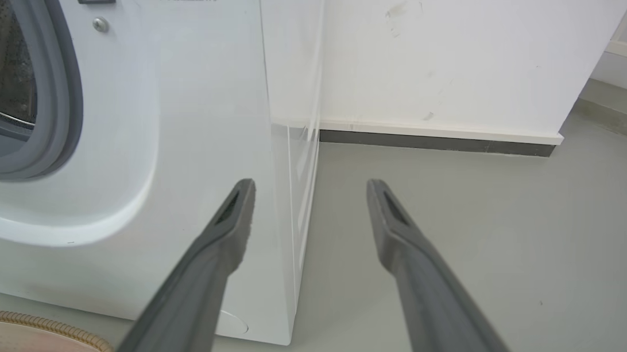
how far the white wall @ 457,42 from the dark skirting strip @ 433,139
26.8cm
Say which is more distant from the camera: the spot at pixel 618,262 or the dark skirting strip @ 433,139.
The dark skirting strip @ 433,139
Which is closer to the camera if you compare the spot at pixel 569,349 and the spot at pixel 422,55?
The spot at pixel 569,349
